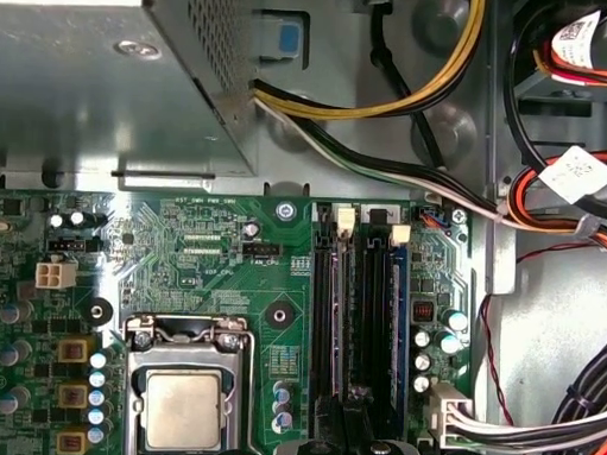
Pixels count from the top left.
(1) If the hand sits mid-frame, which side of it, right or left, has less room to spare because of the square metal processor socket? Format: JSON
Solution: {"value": "left"}
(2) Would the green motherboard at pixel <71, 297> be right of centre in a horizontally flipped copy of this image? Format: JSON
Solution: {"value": "yes"}
